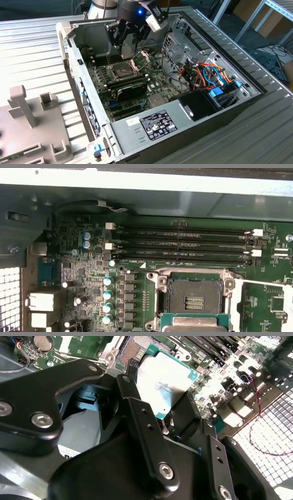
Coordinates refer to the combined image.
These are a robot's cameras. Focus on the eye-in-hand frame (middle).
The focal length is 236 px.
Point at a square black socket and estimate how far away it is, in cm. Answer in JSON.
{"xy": [194, 303], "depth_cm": 25.3}
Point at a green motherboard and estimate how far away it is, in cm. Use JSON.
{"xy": [81, 312], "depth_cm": 25.6}
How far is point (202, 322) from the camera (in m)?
0.15
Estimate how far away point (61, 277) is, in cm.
25.3
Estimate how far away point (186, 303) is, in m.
0.25
